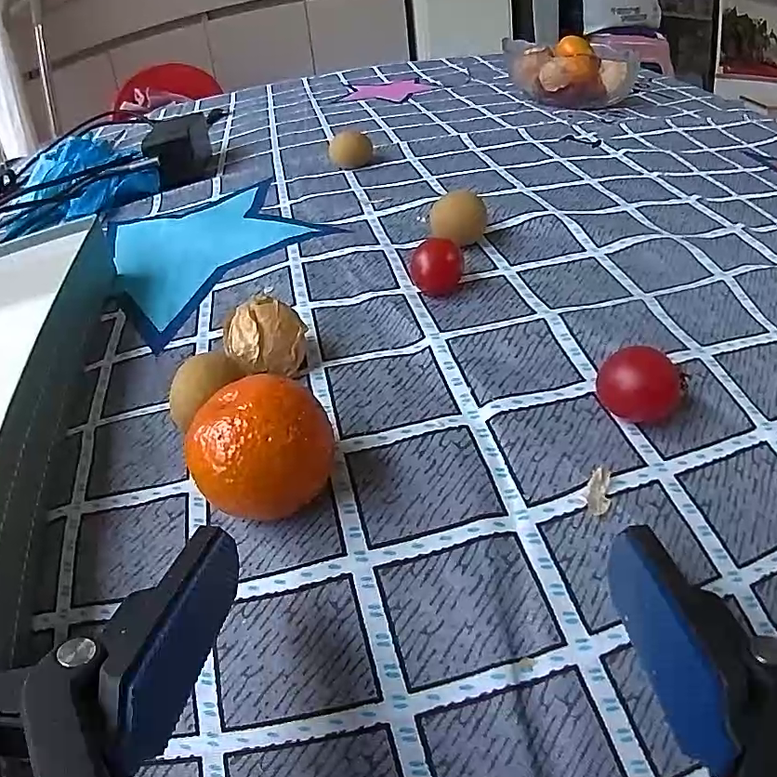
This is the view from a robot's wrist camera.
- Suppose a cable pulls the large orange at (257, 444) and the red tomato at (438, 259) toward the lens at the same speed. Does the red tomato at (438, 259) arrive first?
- No
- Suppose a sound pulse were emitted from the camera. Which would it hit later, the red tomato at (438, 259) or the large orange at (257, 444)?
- The red tomato
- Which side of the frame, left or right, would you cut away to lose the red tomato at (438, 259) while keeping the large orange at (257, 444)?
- Right
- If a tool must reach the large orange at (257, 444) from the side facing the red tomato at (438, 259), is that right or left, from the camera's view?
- Right
